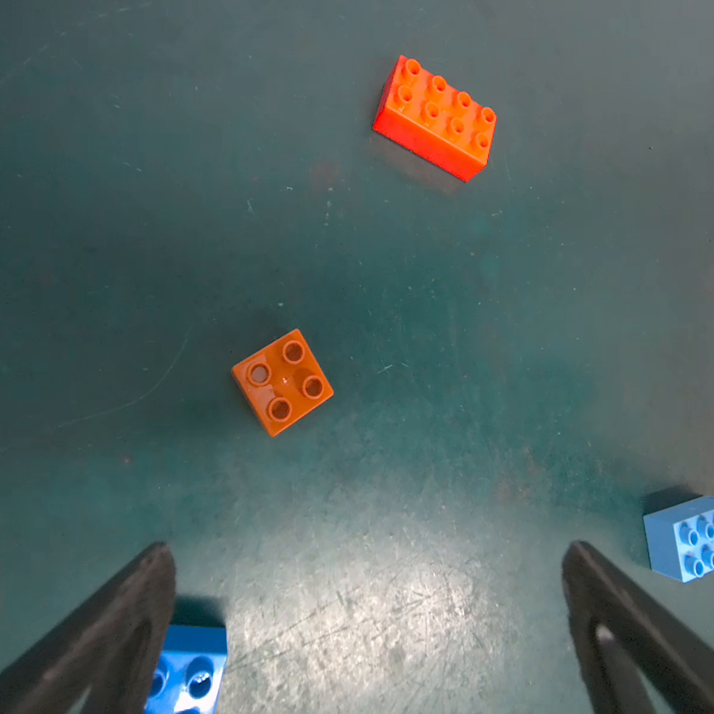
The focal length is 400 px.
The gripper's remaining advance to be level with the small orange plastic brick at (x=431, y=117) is 174 mm.
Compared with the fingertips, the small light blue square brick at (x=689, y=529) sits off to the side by 185 mm right.
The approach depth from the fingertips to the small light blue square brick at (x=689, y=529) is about 100 mm.
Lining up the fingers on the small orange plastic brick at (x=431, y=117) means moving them 32 mm right and 95 mm up.
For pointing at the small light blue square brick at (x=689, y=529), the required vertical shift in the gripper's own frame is down.
